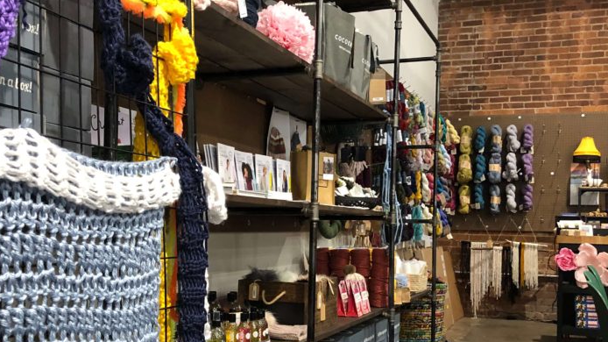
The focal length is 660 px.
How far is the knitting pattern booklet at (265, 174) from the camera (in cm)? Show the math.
Opposite edges: (263, 155), (265, 193)
True size ≈ 16.5 cm
Size in pixels = √((265 - 263)² + (193 - 155)²) = 38 px
Depth = focal length × true size / size in pixels = 660 × 16.5 / 38 = 286.6 cm
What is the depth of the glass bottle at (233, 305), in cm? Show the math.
Opposite edges: (234, 291), (234, 323)
True size ≈ 13.5 cm
Size in pixels = 323 - 291 = 32 px
Depth = focal length × true size / size in pixels = 660 × 13.5 / 32 = 278.4 cm
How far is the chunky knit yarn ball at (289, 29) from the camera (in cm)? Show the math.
Opposite edges: (257, 14), (314, 52)
True size ≈ 25.7 cm
Size in pixels = √((314 - 257)² + (52 - 14)²) = 69 px
Depth = focal length × true size / size in pixels = 660 × 25.7 / 69 = 245.8 cm
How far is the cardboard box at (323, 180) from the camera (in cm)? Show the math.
Opposite edges: (308, 149), (308, 201)
True size ≈ 25.4 cm
Size in pixels = 201 - 149 = 52 px
Depth = focal length × true size / size in pixels = 660 × 25.4 / 52 = 322.4 cm
